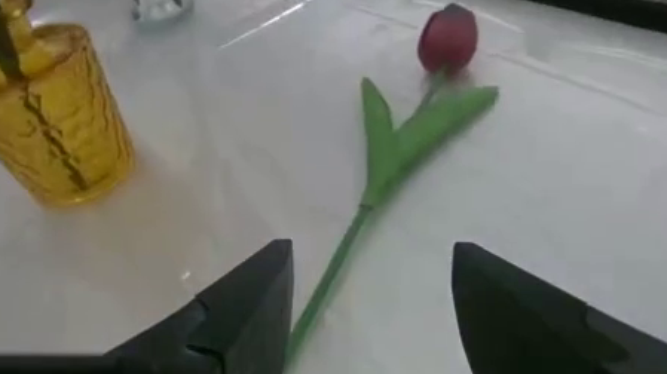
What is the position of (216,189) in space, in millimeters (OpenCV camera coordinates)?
(-63, 1, 256)

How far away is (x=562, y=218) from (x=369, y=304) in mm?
91

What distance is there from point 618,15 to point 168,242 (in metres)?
0.310

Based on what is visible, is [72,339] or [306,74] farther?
[306,74]

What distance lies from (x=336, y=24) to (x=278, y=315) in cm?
32.7

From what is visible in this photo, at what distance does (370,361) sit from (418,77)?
0.187m

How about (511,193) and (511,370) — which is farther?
(511,193)

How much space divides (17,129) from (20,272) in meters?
0.071

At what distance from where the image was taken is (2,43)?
20.5cm

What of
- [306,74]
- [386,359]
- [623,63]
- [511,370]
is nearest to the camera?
[511,370]

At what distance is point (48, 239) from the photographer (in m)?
0.248

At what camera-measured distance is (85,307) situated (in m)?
0.211

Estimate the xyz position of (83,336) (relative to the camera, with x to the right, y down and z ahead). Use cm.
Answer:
(-10.5, 6.2, 20.0)

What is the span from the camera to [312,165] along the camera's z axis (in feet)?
0.843

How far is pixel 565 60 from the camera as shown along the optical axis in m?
0.288

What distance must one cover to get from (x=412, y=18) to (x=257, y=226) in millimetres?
218

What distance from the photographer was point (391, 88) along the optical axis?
0.297 metres

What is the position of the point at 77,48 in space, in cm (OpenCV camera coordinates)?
(-12.3, -6.7, 22.7)

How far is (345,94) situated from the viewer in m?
0.302

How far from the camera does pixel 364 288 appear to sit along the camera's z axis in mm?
196

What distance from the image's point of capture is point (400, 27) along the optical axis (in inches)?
13.92

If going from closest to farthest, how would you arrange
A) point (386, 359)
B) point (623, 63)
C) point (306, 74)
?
point (386, 359)
point (623, 63)
point (306, 74)
